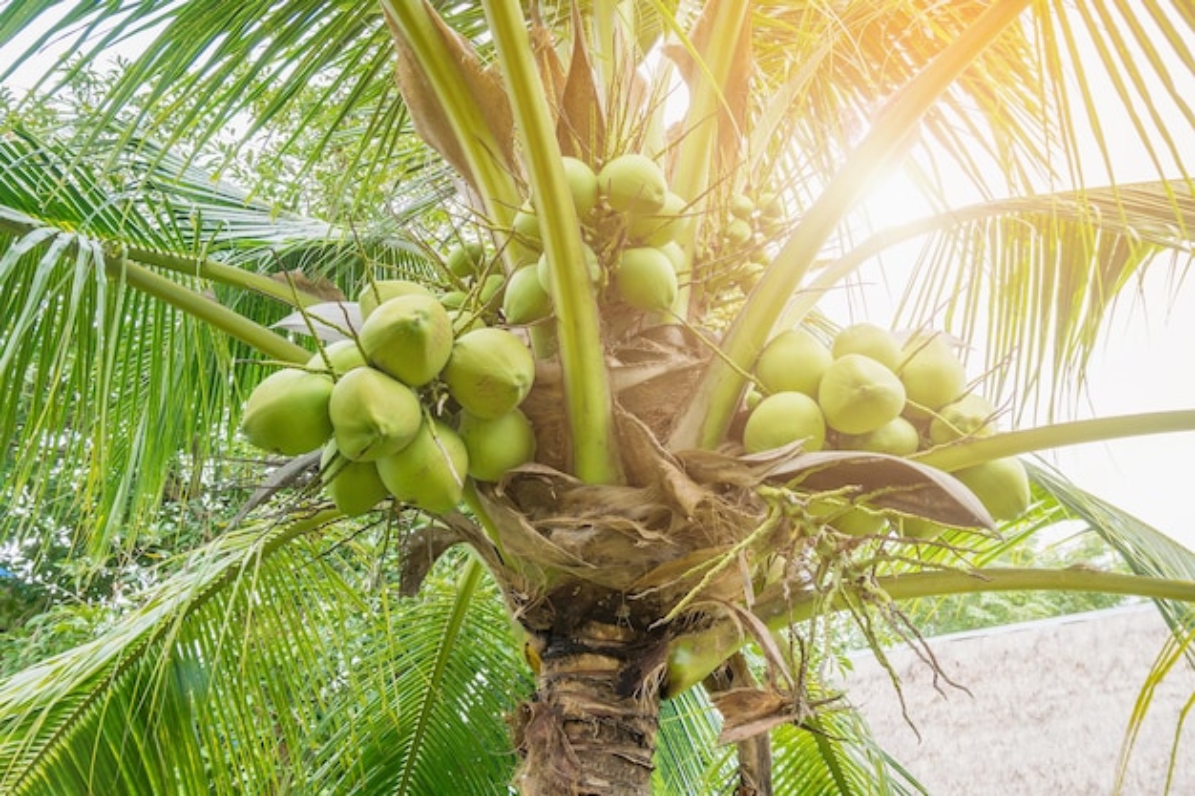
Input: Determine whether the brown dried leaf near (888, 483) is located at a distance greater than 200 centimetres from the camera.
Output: Yes
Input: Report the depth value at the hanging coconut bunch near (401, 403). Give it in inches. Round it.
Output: 113
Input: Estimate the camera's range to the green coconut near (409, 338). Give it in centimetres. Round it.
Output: 288
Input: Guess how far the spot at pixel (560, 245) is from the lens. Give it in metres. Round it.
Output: 3.10
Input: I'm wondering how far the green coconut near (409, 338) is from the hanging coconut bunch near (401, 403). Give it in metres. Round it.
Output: 0.13
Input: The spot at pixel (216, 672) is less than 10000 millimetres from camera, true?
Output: Yes
